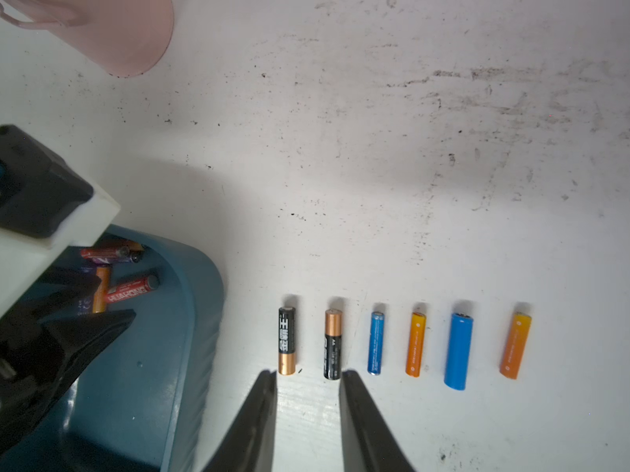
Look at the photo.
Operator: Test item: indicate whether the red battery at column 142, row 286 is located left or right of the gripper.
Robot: Looks like left.
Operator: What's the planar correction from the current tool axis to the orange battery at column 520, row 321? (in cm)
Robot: Move the gripper 15.4 cm to the right and 4.7 cm down.
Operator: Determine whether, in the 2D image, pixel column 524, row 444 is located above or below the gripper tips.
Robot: Pixel column 524, row 444 appears below the gripper tips in the 2D image.
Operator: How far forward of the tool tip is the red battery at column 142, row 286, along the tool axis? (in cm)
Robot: Close to 12.4 cm.
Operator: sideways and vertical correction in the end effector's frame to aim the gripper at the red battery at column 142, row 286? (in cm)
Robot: To line the gripper up with the red battery at column 142, row 286 in its own frame, it should move 14.0 cm to the left and 5.2 cm down.
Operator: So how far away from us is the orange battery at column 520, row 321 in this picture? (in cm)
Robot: 18.8 cm from the camera.
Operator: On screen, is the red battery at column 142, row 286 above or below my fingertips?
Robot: In the photo, the red battery at column 142, row 286 is above the fingertips.
